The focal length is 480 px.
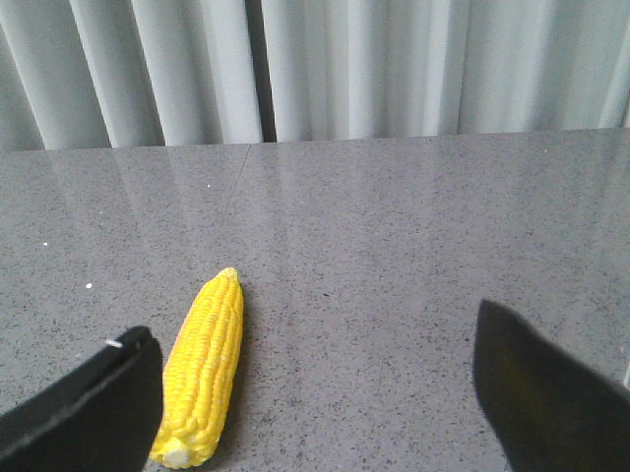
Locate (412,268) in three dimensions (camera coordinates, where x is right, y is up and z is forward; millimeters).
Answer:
(97, -43, 467)

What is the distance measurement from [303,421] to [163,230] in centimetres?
30.0

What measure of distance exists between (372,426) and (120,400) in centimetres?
26.7

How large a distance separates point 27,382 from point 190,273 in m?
0.162

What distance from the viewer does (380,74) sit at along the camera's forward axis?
0.701 metres

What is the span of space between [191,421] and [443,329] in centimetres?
21.2

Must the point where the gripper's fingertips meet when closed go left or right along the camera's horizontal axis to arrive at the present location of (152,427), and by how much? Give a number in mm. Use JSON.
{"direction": "left", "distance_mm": 39}

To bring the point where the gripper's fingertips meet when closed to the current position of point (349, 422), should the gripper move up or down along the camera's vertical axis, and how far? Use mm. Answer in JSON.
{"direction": "down", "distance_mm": 103}

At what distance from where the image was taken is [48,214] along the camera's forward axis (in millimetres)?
598

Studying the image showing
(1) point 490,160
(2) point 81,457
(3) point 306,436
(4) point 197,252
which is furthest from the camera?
(1) point 490,160

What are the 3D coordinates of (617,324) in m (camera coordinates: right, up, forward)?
(0.246, -0.080, 0.393)

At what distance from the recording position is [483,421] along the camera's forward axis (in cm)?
32.7

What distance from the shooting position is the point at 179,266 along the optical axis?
1.615 feet

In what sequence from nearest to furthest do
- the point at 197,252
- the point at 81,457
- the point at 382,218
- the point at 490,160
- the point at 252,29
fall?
the point at 81,457 < the point at 197,252 < the point at 382,218 < the point at 490,160 < the point at 252,29

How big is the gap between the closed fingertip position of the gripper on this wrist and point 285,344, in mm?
287

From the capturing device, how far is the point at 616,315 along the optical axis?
401mm

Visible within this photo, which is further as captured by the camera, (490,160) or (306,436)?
(490,160)

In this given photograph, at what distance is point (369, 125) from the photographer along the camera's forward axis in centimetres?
73.6

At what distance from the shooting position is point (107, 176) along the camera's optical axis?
67.9 cm

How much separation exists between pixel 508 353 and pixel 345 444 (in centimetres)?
24.9

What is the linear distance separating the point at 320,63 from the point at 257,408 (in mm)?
518

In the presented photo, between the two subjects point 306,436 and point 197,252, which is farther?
point 197,252

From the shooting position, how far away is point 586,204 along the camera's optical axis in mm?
546

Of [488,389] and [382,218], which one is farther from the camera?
[382,218]

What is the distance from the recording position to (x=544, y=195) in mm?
568

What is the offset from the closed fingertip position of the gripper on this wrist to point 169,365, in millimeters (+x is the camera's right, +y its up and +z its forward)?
(-98, -62, 208)

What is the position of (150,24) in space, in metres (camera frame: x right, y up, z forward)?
(-0.223, 0.277, 0.675)
